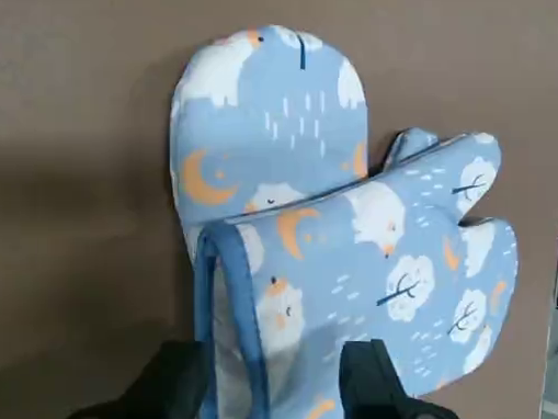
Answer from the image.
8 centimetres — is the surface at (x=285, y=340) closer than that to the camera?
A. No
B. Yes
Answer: A.
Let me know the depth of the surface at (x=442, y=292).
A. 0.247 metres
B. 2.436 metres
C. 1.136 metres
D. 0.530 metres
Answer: A.
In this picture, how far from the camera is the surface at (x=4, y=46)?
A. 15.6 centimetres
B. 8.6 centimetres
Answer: A.
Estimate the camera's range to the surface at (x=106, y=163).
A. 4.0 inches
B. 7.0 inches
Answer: B.
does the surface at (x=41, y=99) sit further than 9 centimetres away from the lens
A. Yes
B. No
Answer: A.
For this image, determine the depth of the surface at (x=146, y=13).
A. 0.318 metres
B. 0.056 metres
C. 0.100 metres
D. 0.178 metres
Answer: D.
